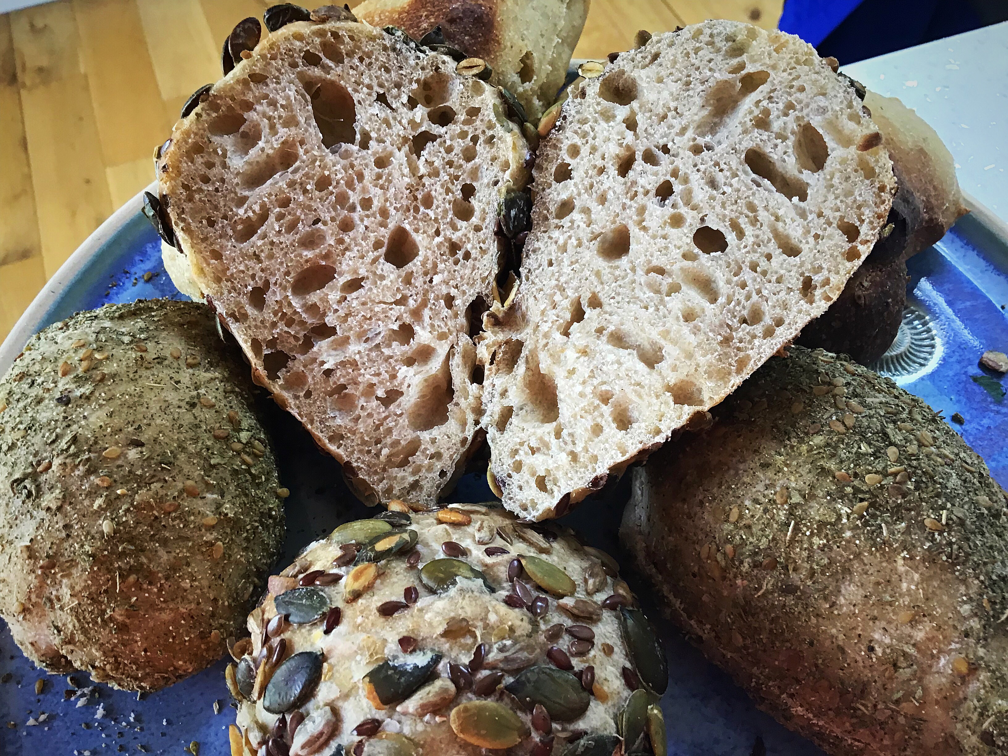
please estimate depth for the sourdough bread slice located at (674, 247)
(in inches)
7.4 inches
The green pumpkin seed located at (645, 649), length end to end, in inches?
0.6 inches
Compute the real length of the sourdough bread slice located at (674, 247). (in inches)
3.6 inches
